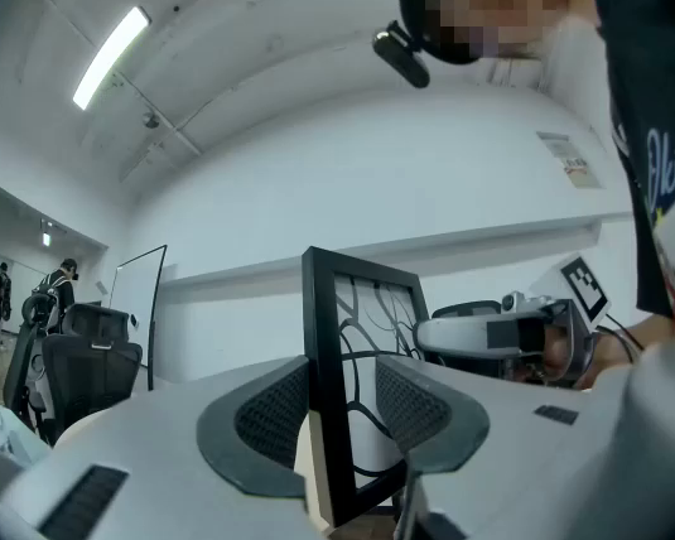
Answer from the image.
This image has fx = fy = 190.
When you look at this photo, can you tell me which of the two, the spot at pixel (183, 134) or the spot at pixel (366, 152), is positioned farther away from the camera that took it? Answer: The spot at pixel (183, 134).
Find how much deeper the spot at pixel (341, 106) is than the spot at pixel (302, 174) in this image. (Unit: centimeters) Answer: About 18.1 cm.
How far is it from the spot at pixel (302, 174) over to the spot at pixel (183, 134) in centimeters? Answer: About 172.4 cm.
